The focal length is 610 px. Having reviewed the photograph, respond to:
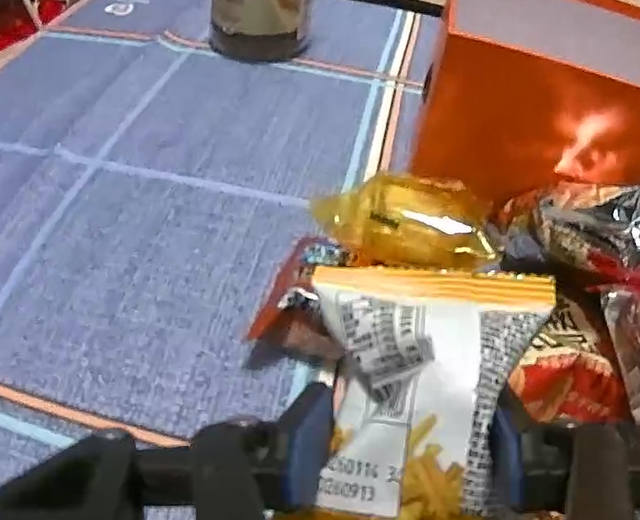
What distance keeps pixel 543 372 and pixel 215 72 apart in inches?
12.86

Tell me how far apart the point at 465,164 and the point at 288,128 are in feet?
0.407

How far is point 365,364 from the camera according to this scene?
0.134 metres

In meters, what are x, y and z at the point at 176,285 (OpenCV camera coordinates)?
(-0.068, 0.012, 0.284)

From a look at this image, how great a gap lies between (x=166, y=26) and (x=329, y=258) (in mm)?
321

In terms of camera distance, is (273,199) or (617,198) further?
(273,199)

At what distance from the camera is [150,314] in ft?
0.887

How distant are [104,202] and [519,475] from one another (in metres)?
0.281

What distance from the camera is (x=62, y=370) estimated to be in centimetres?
24.4

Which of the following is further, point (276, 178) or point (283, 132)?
point (283, 132)

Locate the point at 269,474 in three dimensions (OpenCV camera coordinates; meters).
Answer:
(-0.009, 0.035, 0.096)

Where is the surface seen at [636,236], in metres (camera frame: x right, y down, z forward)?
(0.128, -0.009, 0.226)

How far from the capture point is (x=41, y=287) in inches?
10.78

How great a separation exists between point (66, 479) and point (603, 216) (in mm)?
213

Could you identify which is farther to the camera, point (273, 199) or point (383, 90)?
point (383, 90)

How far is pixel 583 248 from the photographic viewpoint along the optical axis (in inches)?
9.27

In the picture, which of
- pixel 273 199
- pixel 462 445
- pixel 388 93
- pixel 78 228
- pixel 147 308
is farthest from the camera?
pixel 388 93

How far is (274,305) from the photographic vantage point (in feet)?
0.810

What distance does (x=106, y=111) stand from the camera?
384 mm

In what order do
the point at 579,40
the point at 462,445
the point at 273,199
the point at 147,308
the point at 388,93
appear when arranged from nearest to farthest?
the point at 462,445 → the point at 147,308 → the point at 273,199 → the point at 579,40 → the point at 388,93

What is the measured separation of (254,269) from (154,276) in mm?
49

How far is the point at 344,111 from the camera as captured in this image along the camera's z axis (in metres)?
0.409

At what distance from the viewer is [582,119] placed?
286mm
